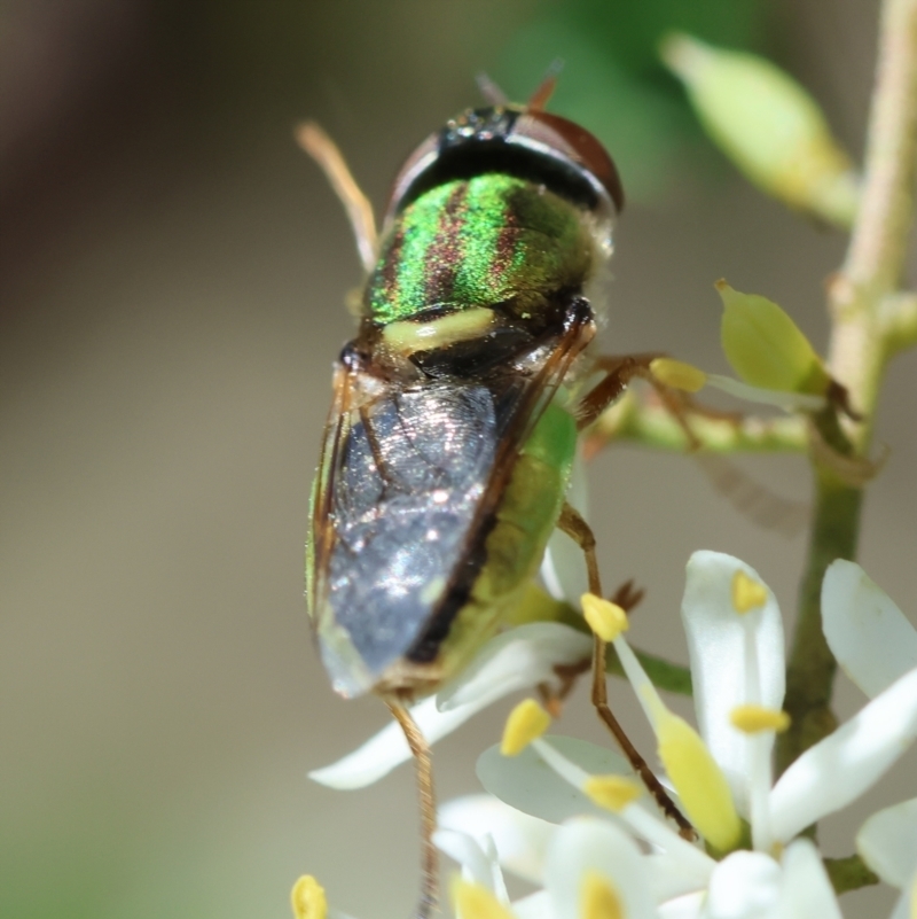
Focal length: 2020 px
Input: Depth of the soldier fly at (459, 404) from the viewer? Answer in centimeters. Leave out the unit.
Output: 3.3
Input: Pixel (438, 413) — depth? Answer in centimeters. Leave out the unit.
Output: 3.3
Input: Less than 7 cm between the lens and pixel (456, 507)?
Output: Yes.
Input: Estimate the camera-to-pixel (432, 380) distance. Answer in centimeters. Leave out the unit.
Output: 3.4
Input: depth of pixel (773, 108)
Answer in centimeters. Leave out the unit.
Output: 4.2
